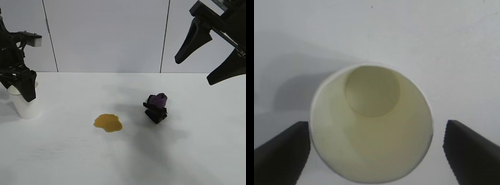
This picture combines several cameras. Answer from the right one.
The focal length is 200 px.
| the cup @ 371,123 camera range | 0.185 metres |
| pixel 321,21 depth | 0.199 metres |
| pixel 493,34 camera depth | 0.208 metres |
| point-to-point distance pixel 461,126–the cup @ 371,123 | 0.092 metres |
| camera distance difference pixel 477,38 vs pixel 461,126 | 0.098 metres |
